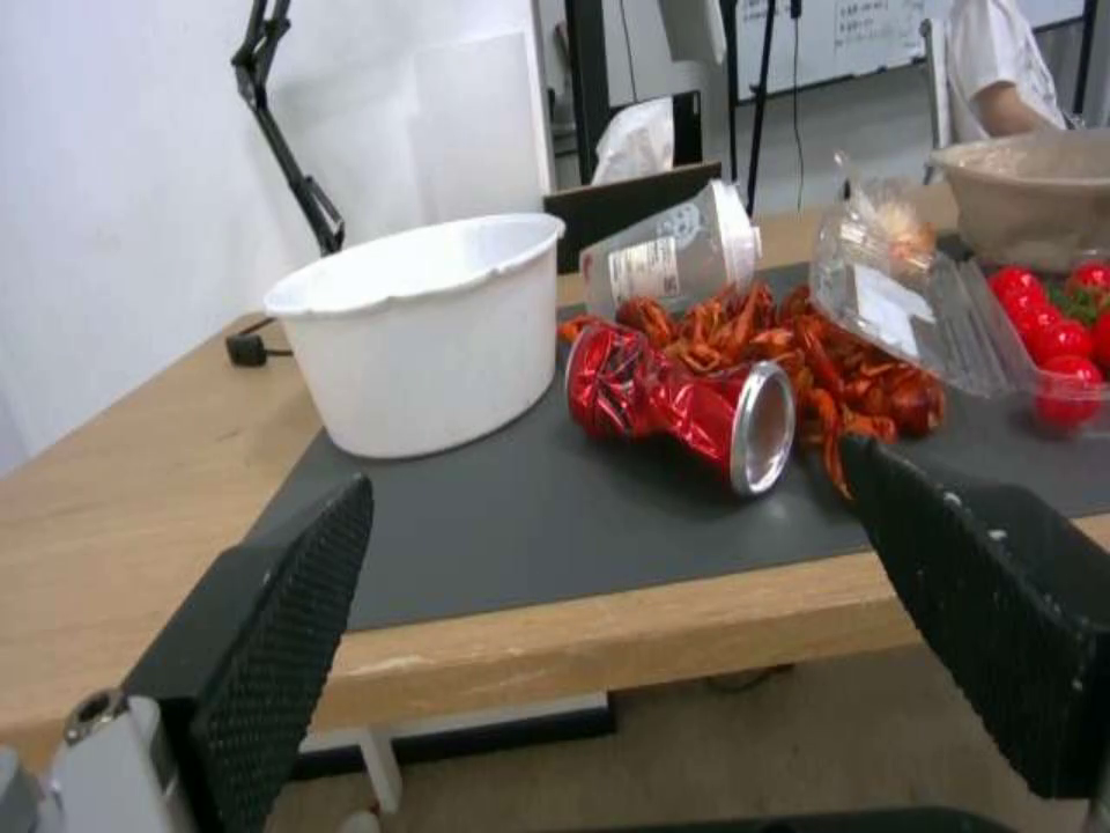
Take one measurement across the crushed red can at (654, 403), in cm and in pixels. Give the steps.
Physical span ≈ 13.2 cm
Opposite edges: (565, 382), (792, 437)
Apparent span = √((792 − 565)² + (437 − 382)²) = 234 px
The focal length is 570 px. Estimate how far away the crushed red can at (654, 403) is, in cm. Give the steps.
Distance from the camera = focal length × physical span ÷ apparent span = 570 × 13.2 ÷ 234 = 32.2 cm
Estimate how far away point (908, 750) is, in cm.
107.1
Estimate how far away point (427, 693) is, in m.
0.24
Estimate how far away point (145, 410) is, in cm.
57.6
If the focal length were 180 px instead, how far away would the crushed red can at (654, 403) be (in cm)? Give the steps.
Distance from the camera = focal length × physical span ÷ apparent span = 180 × 13.2 ÷ 234 = 10.2 cm
